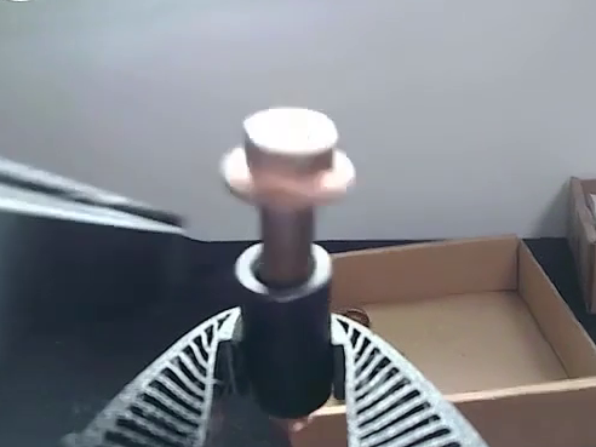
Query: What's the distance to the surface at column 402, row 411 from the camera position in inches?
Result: 3.8 in.
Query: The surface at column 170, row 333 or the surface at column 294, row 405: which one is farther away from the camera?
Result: The surface at column 170, row 333.
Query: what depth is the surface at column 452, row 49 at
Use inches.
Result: 15.8 in.
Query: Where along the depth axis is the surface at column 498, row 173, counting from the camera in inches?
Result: 17.0 in.
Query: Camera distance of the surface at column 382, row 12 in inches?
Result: 15.9 in.
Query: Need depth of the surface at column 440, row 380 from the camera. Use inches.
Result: 12.2 in.
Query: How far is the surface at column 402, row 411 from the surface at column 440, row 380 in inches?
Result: 9.1 in.
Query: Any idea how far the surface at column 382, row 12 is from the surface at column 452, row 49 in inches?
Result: 2.3 in.
